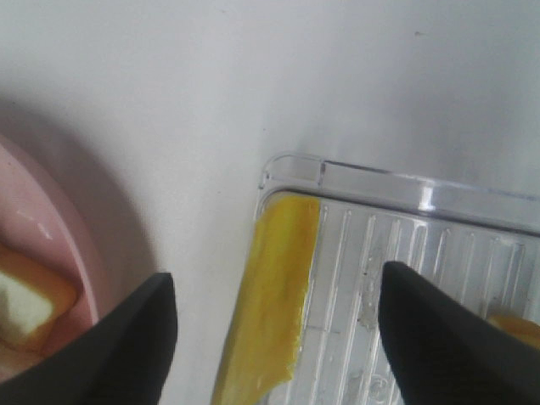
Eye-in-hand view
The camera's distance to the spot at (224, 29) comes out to 188 mm.
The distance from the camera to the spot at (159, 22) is 188 mm.
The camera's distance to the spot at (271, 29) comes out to 187 mm.
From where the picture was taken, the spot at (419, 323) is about 93 mm away.
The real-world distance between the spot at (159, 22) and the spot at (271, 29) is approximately 50 mm.
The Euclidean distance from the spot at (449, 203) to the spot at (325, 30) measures 95 mm.
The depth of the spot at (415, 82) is 188 mm.
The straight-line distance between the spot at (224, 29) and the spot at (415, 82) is 88 mm.
